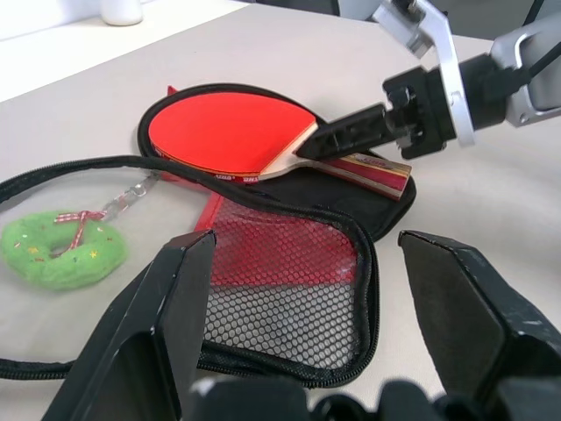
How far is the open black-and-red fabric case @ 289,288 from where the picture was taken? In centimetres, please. about 21 cm
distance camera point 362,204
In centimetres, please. about 27 cm
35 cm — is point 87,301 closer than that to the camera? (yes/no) yes
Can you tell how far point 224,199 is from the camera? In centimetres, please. about 25 cm
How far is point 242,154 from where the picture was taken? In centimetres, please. about 30 cm
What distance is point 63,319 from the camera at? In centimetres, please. about 19 cm
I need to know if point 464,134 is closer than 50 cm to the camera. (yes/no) yes
